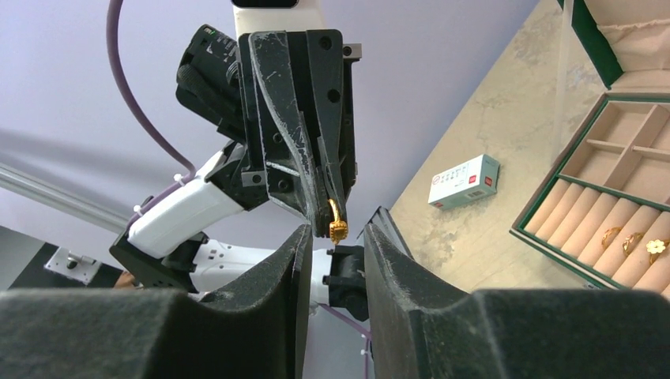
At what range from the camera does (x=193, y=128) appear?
2.179 feet

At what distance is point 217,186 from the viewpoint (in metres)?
0.355

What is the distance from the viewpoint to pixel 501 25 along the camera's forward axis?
645 mm

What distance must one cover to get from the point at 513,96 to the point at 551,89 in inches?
2.84

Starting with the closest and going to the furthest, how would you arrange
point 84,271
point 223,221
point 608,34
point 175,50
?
1. point 608,34
2. point 175,50
3. point 223,221
4. point 84,271

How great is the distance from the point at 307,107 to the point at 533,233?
0.270 metres

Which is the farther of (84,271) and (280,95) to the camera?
(84,271)

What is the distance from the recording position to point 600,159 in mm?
326

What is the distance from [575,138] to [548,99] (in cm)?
17.5

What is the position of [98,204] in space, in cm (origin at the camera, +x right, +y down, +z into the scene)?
(-50.8, 2.0, 70.9)

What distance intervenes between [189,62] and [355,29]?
17.25 inches

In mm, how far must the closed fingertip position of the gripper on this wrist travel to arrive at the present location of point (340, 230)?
5

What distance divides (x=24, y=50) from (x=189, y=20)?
0.943 feet

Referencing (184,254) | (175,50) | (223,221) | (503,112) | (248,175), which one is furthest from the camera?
(223,221)

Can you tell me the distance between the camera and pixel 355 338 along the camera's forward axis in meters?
0.613

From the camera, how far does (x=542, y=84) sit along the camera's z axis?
1.672 ft

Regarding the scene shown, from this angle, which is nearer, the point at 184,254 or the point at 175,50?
the point at 184,254

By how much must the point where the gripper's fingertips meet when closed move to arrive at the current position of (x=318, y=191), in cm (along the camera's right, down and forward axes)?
(-1.0, -1.7, 1.5)

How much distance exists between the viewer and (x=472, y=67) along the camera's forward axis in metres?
0.672

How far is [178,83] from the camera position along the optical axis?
273 mm

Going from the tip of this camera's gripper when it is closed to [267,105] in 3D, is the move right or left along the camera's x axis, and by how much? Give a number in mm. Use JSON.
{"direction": "left", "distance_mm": 43}

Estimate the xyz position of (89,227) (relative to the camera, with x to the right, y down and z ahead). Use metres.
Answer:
(-0.616, 0.078, 0.831)

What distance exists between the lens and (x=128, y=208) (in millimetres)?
725

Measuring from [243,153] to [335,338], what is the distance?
467 millimetres

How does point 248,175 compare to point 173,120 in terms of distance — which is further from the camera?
point 173,120

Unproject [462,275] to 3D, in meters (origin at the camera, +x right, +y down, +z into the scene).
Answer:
(0.169, 0.112, 0.477)

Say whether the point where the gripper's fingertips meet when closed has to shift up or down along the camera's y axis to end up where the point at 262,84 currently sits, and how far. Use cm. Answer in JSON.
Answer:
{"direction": "up", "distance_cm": 7.7}
